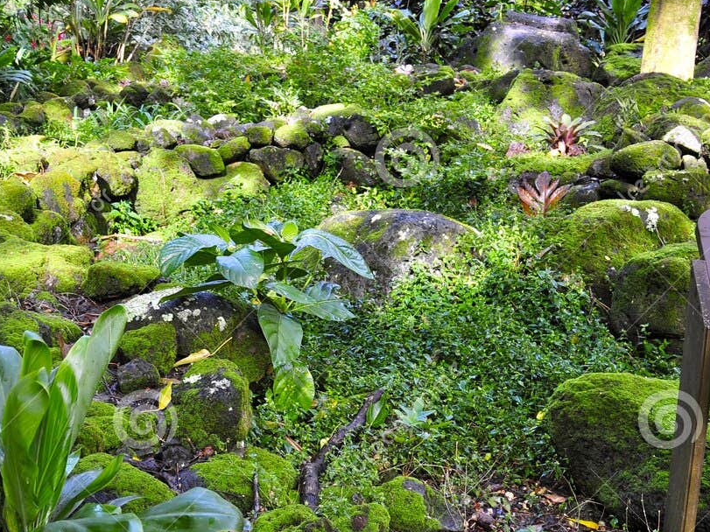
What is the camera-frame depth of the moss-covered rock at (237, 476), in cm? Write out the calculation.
Opposite edges: (190, 486), (292, 465)
Actual span parallel to the image plane ≈ 38.9 cm
Span in pixels = √((292 − 190)² + (486 − 465)²) = 104 px
Focal length ≈ 830 px
Distance = focal length × actual span ÷ span in pixels = 830 × 38.9 ÷ 104 = 310.5 cm
